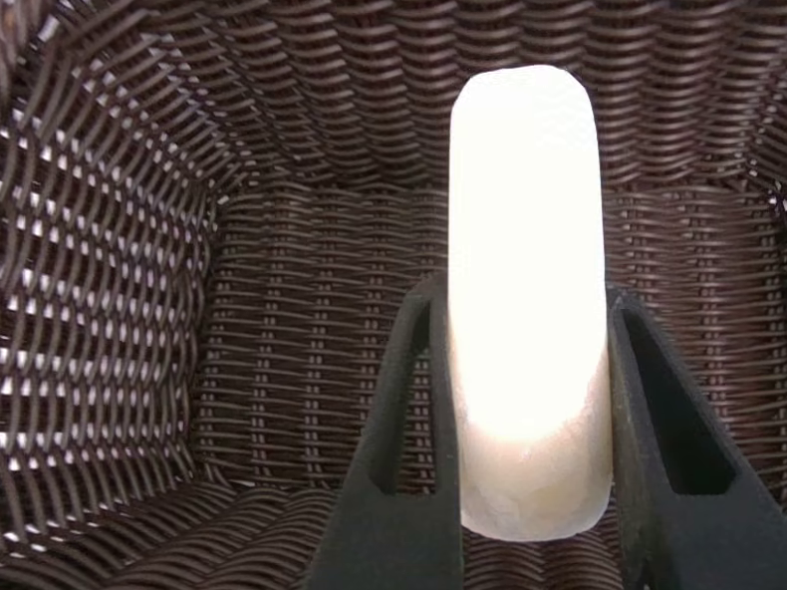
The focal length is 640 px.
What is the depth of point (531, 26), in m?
0.201
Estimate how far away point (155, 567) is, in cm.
17.5
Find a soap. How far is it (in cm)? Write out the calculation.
Location: (525, 190)
Edge pixels: (516, 68), (536, 540)
Apparent size = sqrt((536 - 516)**2 + (540 - 68)**2) = 472 px
Physical size ~ 11.5 cm
Distance = focal length * physical size / apparent size = 640 * 11.5 / 472 = 15.6 cm
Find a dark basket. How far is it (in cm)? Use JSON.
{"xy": [175, 243], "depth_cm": 25.1}
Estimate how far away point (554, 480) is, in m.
0.146
